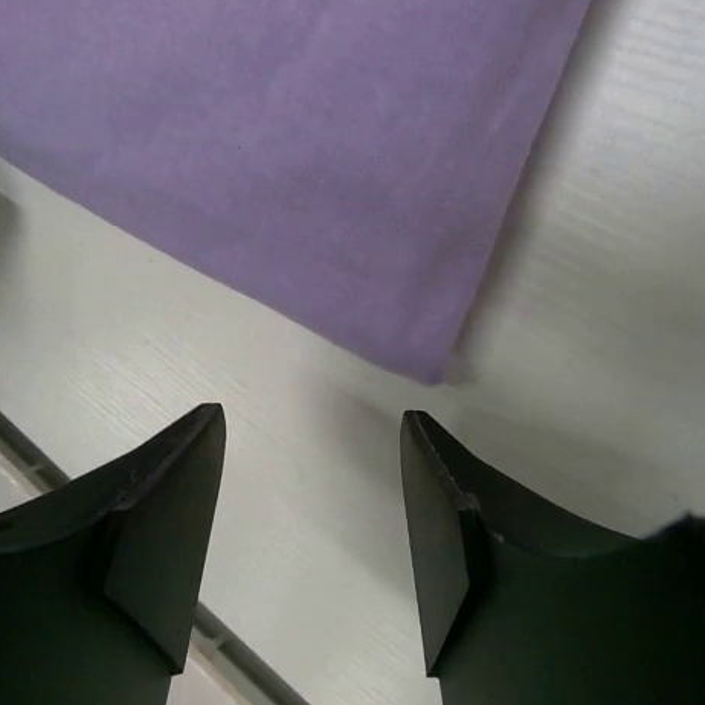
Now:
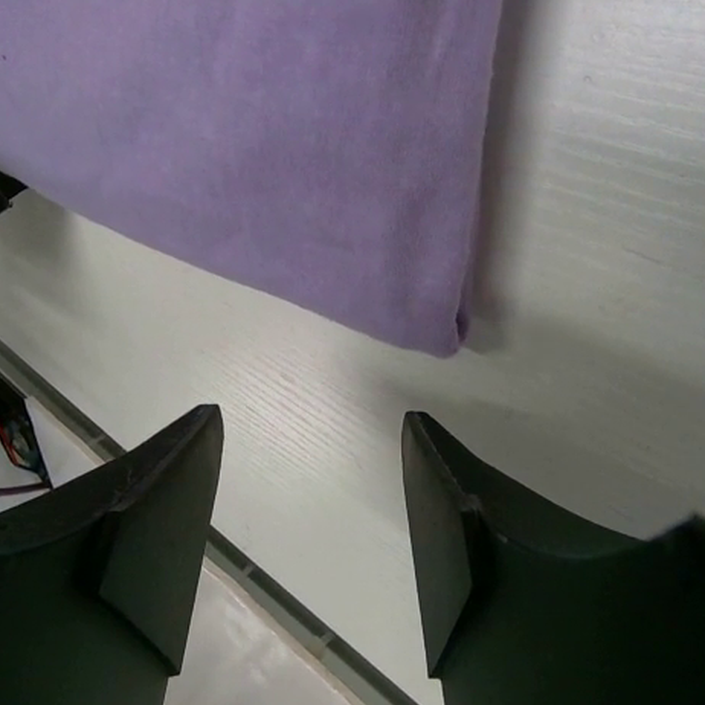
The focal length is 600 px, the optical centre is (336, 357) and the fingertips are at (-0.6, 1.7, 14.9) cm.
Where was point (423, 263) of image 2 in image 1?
[433, 301]
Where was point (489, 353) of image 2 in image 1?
[458, 386]
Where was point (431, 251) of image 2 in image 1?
[442, 291]
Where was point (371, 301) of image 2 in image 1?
[373, 326]
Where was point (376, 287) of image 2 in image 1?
[381, 315]
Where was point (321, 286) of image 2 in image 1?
[322, 304]
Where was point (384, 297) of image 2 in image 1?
[388, 324]
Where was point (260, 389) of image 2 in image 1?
[205, 388]
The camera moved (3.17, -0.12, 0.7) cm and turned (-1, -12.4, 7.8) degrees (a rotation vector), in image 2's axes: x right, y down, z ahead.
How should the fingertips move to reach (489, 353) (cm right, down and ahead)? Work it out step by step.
Match in image 1: (458, 386)
Lens distortion: small
Corrected for the turn = (458, 386) rotated by (1, 12.4, -7.8) degrees = (604, 350)
Shift in x = 604 - 489 = 115 px
Pixels from centre = 604 - 336 = 268 px
Depth = (focal length · move right - pixels from centre · move ahead) / shift = (600 · 3.17 - 268 · 0.7) / 115 = (1902 - 187.6) / 115 = 1714.4 / 115 = 14.9 cm
Right of the camera = (x - centre x) · depth / focal length = (489 - 336) · 14.9 / 600 = 3.8 cm
Down from the camera = (y - centre y) · depth / focal length = (353 - 357) · 14.9 / 600 = -0.1 cm
Offset = (right, down, depth) - fingertips = (3.8, -0.1, 14.9) - (-0.6, 1.7, 14.9) = (4.4, -1.8, 0.0) cm
Between the fingers? maybe
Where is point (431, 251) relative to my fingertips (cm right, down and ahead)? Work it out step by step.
Match in image 1: (442, 291)
Lens distortion: small
Corrected for the turn = (442, 291) rotated by (1, 12.4, -7.8) degrees = (572, 252)
Shift in x = 572 - 431 = 141 px
Pixels from centre = 572 - 336 = 236 px
Depth = (focal length · move right - pixels from centre · move ahead) / shift = (600 · 3.17 - 236 · 0.7) / 141 = (1902 - 165.2) / 141 = 1736.8 / 141 = 12.3 cm
Right of the camera = (x - centre x) · depth / focal length = (431 - 336) · 12.3 / 600 = 1.9 cm
Down from the camera = (y - centre y) · depth / focal length = (251 - 357) · 12.3 / 600 = -2.2 cm
Offset = (right, down, depth) - fingertips = (1.9, -2.2, 12.3) - (-0.6, 1.7, 14.9) = (2.5, -3.9, -2.6) cm
Between the fingers? no
